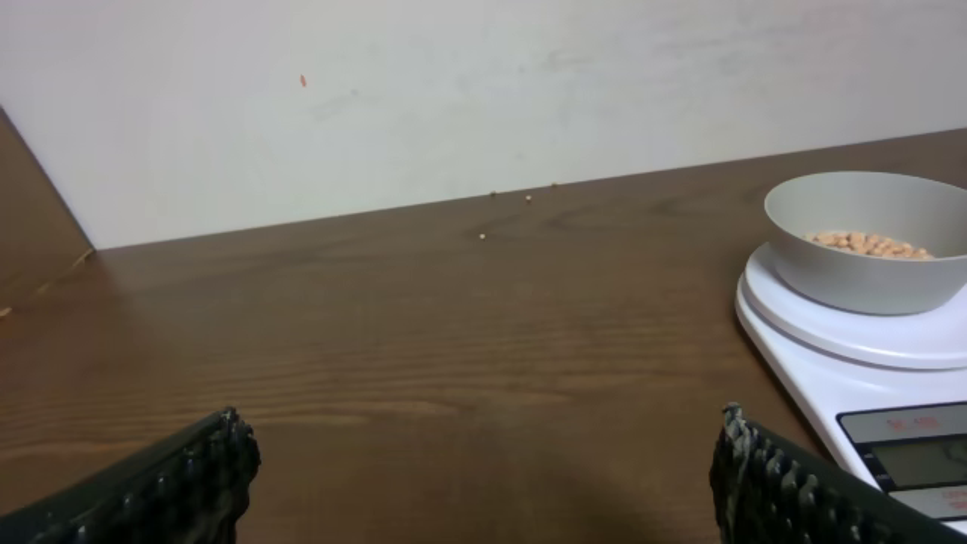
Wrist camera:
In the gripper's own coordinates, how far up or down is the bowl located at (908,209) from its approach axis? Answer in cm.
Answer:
The up/down offset of the bowl located at (908,209) from the tool axis, in the gripper's own frame, is 3.2 cm down.
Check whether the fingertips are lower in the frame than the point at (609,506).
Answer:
No.
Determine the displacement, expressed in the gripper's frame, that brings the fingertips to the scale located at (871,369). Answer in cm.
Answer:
It's 21.2 cm to the right, 9.4 cm down and 14.7 cm forward in the gripper's frame.
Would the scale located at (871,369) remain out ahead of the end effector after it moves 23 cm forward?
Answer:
no
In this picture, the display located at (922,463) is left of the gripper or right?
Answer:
right
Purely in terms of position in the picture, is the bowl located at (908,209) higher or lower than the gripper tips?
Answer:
The bowl located at (908,209) is higher in the picture.
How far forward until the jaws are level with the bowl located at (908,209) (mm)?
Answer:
237 mm from the fingertips.
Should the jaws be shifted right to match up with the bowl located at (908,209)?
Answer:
yes
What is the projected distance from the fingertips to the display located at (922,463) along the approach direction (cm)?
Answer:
Around 9.4 cm to go.
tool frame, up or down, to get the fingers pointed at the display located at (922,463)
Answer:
Move the gripper down.
